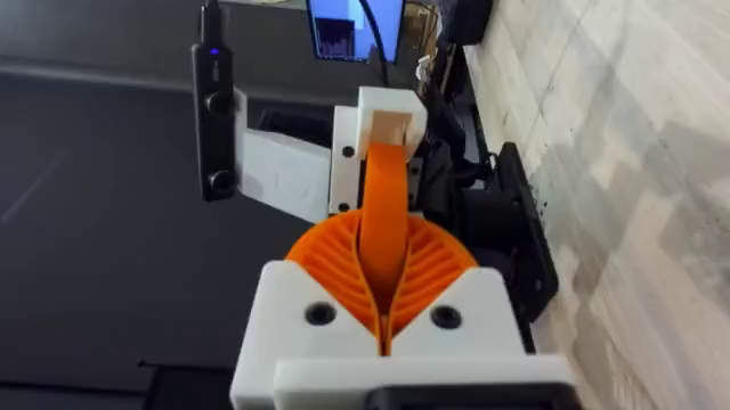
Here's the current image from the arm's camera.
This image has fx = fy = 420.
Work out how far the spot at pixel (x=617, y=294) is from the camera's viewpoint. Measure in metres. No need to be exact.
Approximately 0.28 metres.

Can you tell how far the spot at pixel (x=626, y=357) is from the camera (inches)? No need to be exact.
Somewhere near 10 inches.

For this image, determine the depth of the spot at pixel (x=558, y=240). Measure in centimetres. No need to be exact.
Around 37 centimetres.

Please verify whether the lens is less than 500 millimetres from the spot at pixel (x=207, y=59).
Yes

